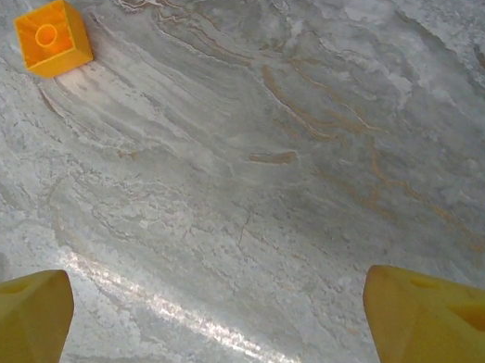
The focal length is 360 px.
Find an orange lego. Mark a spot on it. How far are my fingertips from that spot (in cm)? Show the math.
Where the fingertips would meet: pixel (218, 286), depth ≈ 9.3 cm
Orange lego: pixel (51, 32), depth ≈ 20.1 cm
Forward = object depth - fingertip depth = 20.1 - 9.3 = 10.8 cm
Right of the fingertips ≈ -9.2 cm
Down from the fingertips ≈ -10.1 cm
Distance = sqrt(forward^2 + right^2 + down^2) = sqrt(10.8^2 + (-9.2)^2 + (-10.1)^2) = 17.4 cm
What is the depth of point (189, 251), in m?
0.19
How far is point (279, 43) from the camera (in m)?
0.20
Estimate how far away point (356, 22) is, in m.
0.19
